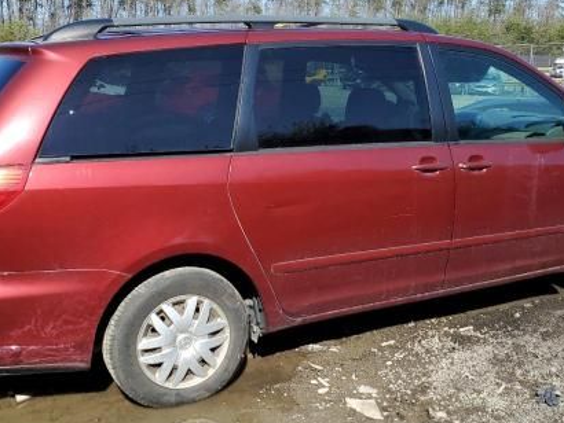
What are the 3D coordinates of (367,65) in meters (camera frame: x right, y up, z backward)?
(0.47, 0.81, -3.99)

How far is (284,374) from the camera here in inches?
158

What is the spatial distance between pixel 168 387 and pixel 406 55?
225 cm

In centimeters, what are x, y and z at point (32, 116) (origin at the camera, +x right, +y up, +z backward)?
(-110, 42, -318)

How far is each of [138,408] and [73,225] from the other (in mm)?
1043

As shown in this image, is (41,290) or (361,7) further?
(361,7)

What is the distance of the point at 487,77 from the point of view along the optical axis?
445 cm

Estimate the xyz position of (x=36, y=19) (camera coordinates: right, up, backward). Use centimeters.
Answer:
(-2215, 1729, -6551)

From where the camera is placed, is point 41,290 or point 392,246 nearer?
point 41,290

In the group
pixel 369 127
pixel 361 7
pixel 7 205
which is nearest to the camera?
pixel 7 205

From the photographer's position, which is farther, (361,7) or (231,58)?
(361,7)

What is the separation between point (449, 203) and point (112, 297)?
1.97m

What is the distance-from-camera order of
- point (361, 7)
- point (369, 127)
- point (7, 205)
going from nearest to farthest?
point (7, 205) < point (369, 127) < point (361, 7)

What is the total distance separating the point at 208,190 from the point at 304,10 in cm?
6264

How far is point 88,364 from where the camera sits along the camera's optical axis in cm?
345

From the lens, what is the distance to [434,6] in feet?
254

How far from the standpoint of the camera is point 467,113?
4250 mm

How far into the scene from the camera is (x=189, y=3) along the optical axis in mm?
67346

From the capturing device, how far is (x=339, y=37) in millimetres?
3928

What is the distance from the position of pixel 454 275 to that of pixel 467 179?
1.96 feet

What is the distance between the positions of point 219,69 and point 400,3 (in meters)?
76.4

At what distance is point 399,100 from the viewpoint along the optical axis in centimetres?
404

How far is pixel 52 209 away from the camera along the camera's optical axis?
10.4 ft
